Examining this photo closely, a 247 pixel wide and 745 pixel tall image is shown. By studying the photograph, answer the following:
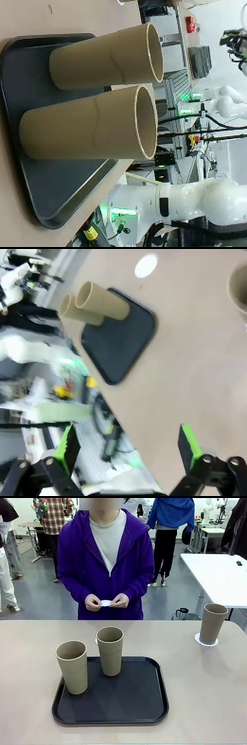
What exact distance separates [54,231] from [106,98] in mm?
221

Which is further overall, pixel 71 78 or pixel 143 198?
pixel 143 198

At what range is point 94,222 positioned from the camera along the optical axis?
0.788 m

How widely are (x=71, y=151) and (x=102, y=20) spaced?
436 millimetres

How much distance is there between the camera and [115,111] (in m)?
0.368

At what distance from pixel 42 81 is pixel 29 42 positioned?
0.062 metres

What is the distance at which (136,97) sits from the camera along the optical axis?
37.1 centimetres

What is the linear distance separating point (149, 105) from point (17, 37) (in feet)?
0.618

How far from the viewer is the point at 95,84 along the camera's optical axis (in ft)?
1.673

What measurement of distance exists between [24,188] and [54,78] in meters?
0.175

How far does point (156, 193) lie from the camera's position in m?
0.941

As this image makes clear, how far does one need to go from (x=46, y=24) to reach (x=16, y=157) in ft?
0.732

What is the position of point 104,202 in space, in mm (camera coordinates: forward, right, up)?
(925, -52, -215)

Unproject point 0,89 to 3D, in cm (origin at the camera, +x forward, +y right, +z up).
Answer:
(38.3, -14.3, 4.0)

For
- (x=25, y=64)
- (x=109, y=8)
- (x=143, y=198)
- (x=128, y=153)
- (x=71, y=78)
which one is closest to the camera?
(x=128, y=153)

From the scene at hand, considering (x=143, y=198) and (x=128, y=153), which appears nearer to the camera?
(x=128, y=153)

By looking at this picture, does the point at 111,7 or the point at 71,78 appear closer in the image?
the point at 71,78

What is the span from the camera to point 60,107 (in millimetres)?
407

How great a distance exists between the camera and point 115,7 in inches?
33.14

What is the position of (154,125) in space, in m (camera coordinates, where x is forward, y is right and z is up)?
(0.434, 0.040, -0.002)

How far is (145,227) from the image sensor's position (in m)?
0.943

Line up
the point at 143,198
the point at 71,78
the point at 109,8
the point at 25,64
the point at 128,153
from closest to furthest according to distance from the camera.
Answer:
1. the point at 128,153
2. the point at 25,64
3. the point at 71,78
4. the point at 109,8
5. the point at 143,198

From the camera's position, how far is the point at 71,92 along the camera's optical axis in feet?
1.871
